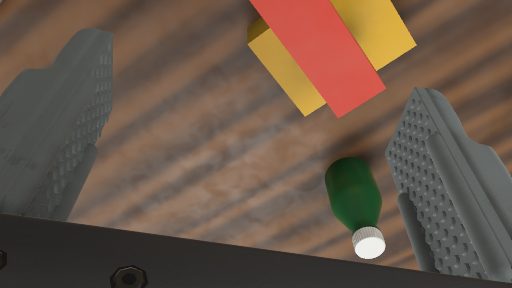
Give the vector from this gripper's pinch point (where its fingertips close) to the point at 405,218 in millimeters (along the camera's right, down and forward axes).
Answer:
(42, 37, -19)

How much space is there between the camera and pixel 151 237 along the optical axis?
6.7 centimetres

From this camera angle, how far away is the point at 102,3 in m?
0.47

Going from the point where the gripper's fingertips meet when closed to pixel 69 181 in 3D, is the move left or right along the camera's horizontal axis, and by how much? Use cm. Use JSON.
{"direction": "left", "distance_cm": 4.8}

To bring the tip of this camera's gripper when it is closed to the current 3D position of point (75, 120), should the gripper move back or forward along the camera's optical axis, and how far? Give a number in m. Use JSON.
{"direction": "back", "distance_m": 0.047}

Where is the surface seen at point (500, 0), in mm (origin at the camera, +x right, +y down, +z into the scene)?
(252, -148, 478)

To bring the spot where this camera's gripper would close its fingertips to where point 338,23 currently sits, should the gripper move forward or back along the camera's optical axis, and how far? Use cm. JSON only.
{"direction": "forward", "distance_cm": 18.2}

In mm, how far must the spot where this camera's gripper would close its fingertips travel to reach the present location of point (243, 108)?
389

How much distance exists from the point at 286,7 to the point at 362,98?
0.314ft

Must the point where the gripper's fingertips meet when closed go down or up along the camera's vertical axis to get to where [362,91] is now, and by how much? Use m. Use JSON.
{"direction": "up", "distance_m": 0.026}

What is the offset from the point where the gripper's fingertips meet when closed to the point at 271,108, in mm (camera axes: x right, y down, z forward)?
(17, -26, 388)

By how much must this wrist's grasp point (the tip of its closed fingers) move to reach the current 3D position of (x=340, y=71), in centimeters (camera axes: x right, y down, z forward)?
(6.3, -4.0, 20.2)

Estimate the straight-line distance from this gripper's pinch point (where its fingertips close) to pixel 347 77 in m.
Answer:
0.22

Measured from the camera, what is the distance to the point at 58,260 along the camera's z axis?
0.06 meters

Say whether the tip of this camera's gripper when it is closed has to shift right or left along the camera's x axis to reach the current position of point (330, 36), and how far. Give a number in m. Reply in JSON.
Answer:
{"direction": "right", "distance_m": 0.053}

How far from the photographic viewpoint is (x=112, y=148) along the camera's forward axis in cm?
56.7

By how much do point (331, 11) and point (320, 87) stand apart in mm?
59

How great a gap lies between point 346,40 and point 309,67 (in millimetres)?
33

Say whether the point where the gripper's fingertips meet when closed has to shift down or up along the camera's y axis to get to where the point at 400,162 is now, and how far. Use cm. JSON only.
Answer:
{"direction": "down", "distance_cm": 2.1}

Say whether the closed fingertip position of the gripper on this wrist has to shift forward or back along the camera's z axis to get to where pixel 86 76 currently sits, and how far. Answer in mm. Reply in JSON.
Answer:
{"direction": "back", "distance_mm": 35}
